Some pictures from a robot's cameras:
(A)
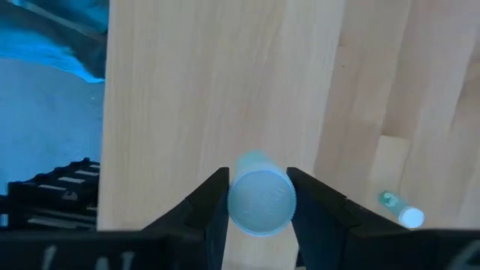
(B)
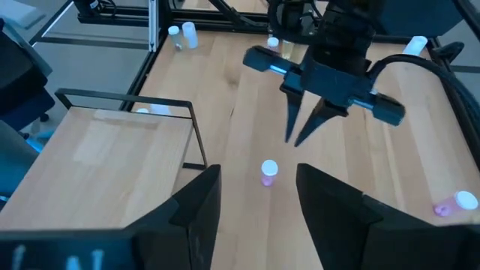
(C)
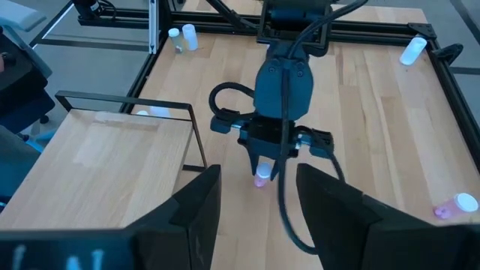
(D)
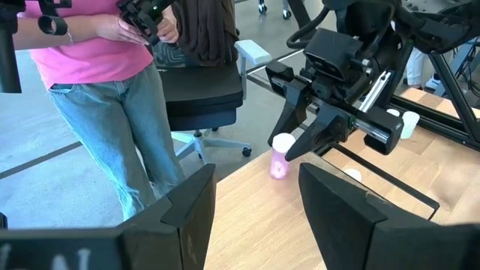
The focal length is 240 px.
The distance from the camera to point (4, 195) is 152.2 centimeters.
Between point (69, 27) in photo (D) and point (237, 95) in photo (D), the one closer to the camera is point (69, 27) in photo (D).
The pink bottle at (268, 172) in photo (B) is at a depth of 39.8 centimeters.
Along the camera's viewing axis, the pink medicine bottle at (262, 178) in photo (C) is 40.4 centimeters out.
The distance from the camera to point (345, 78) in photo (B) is 21.0 centimeters.
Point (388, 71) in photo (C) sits 60.4 centimeters from the camera.
